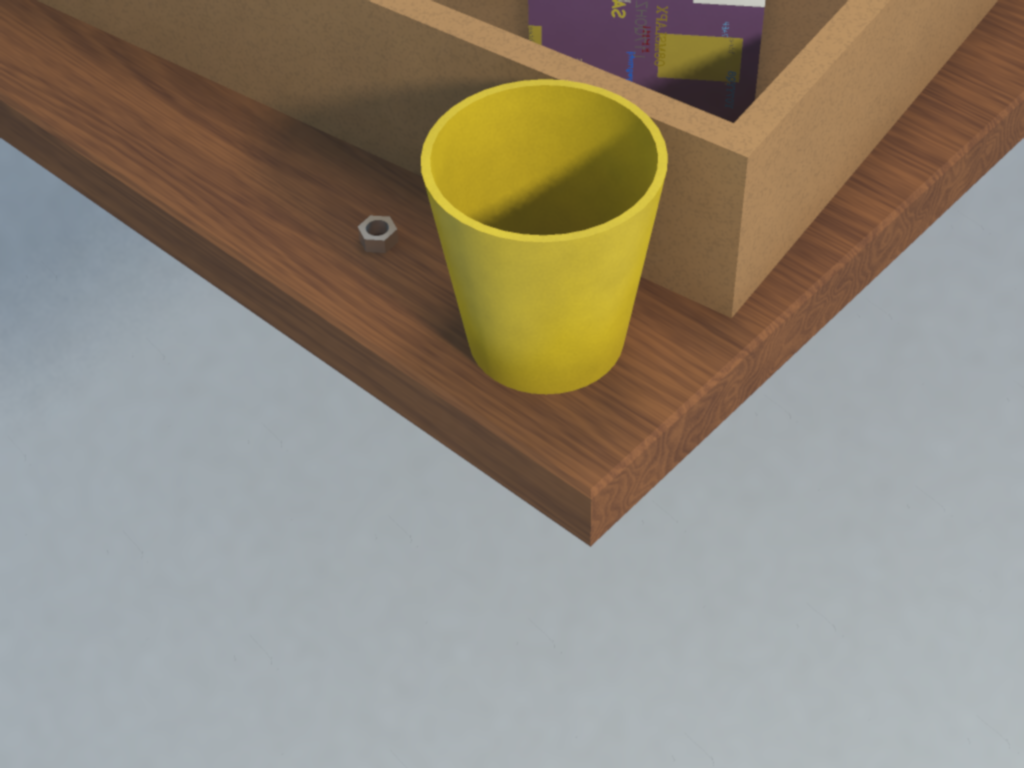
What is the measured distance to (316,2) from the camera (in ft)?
2.109

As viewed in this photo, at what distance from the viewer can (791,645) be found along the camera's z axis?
4.493ft

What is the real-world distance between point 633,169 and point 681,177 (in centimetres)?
2.0

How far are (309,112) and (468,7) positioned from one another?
0.314 ft

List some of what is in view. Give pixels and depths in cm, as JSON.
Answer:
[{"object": "cup", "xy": [545, 186], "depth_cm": 60.3}]

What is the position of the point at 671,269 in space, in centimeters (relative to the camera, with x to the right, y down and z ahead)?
(5.7, -4.1, 62.1)

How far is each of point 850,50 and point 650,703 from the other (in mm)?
818

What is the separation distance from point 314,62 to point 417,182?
0.060m

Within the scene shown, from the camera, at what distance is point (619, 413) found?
59.0cm

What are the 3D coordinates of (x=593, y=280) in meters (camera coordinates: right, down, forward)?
(0.026, -0.033, 0.548)

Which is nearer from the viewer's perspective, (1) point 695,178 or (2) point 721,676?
(1) point 695,178

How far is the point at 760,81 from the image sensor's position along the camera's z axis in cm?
70.2

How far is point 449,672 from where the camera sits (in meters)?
1.360

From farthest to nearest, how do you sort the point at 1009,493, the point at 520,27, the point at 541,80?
the point at 1009,493, the point at 520,27, the point at 541,80

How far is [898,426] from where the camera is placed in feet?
4.977

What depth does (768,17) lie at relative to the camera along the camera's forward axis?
2.397 feet

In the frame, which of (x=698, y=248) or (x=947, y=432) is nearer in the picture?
(x=698, y=248)

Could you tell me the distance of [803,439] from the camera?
1510 millimetres
